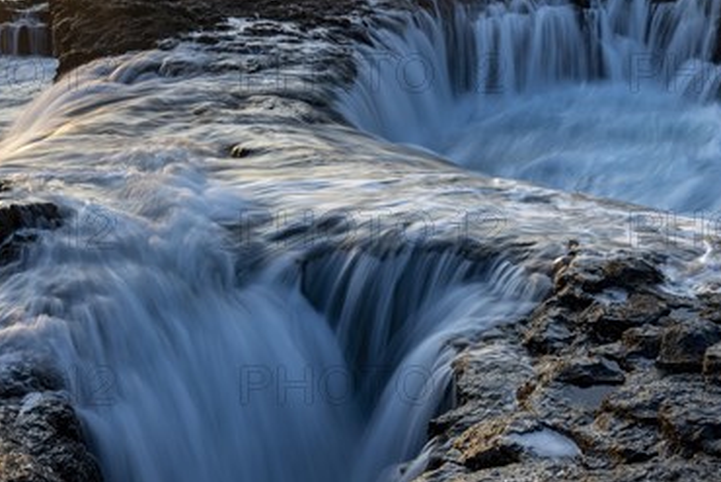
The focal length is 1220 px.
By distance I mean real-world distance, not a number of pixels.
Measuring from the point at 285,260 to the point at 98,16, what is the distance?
909cm

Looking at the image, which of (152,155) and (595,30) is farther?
(595,30)

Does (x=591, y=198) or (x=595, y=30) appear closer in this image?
(x=591, y=198)

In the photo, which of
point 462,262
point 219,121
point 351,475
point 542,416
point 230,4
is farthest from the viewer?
point 230,4

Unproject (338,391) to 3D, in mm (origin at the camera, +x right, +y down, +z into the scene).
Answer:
(-140, 942, 7641)

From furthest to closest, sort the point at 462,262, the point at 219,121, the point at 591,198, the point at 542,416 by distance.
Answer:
the point at 219,121 > the point at 591,198 > the point at 462,262 > the point at 542,416

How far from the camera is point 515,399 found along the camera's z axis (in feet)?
20.2

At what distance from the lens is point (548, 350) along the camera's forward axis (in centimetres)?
672

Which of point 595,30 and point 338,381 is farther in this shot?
point 595,30

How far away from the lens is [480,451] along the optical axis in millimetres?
5611

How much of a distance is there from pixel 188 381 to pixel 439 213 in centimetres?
259

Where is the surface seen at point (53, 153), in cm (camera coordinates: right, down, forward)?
(-281, -80, 1141)

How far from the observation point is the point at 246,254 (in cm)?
884

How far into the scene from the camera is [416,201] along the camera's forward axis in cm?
959

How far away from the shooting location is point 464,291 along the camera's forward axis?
316 inches

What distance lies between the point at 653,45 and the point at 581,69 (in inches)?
47.8

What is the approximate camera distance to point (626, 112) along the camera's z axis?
16.9 m

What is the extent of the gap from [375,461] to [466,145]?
9.31 m

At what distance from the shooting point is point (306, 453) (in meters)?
7.14

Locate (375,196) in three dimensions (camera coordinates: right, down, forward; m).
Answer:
(0.12, -0.36, 9.78)

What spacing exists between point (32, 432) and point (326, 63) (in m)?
9.01

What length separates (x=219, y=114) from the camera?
12.5 meters

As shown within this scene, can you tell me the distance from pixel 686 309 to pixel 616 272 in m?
0.61
